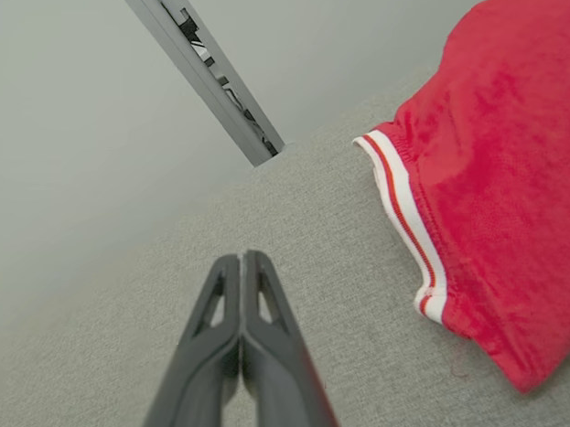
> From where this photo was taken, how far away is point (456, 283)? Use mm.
191 millimetres.
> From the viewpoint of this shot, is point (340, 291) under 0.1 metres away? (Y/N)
N.
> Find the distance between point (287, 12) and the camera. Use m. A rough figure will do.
I'd say 0.65 metres.
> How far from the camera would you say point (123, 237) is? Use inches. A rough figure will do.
I'd estimate 31 inches.
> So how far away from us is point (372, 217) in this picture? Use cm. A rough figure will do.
That's 28 centimetres.
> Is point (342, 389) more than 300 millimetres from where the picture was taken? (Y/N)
N.
